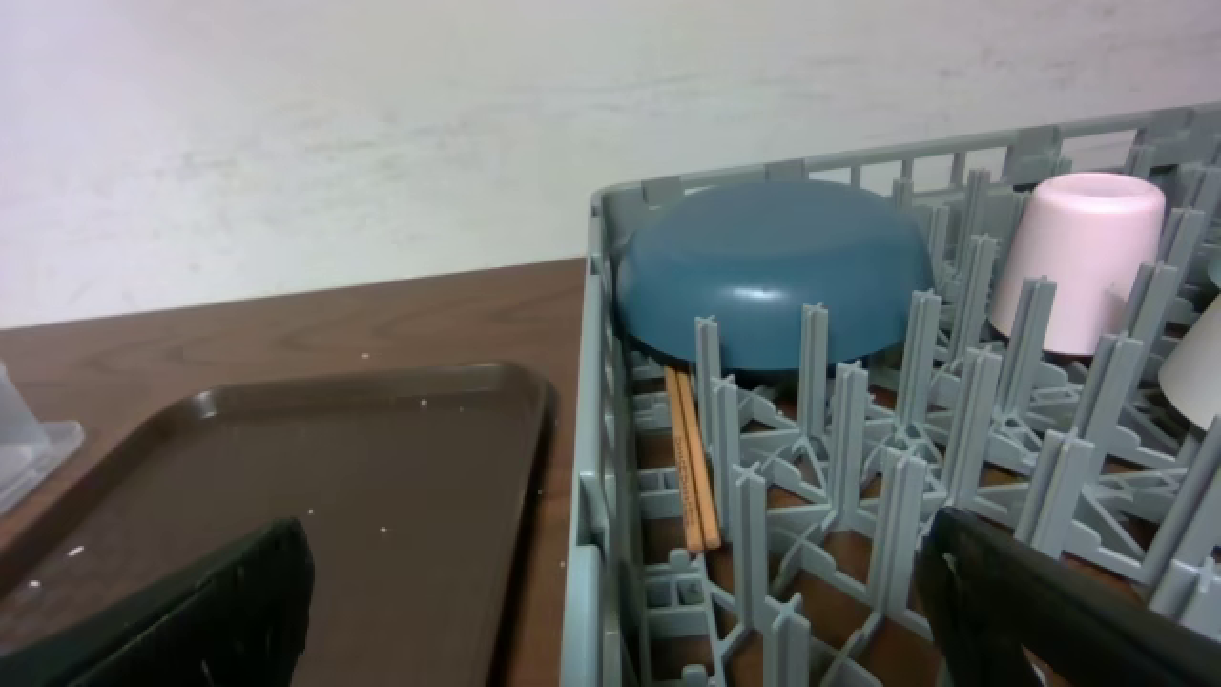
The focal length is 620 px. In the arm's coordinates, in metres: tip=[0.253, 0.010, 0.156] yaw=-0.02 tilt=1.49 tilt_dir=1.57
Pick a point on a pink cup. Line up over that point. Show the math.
Pink cup: pixel (1088, 235)
Where the gripper would land: below the image
Error right in the image ≈ 0.238 m
Error up in the image ≈ 0.239 m
Image right, in the arm's axes = (cos(yaw), sin(yaw)) = (cos(-0.02), sin(-0.02)) = (1.000, -0.020)
Image up, in the arm's axes = (-sin(yaw), cos(yaw)) = (0.020, 1.000)
Move = error right × image right + error up × image up = 0.238 × (1.000, -0.020) + 0.239 × (0.020, 1.000) = (0.243, 0.234) m
Goal = tip + move = (0.253, 0.010) + (0.243, 0.234) = (0.496, 0.244) m
Length of the move = √(0.243² + 0.234²) = 0.337 m
Lined up to begin with (within 0.02 m)? 0.337 ≥ 0.02, so no
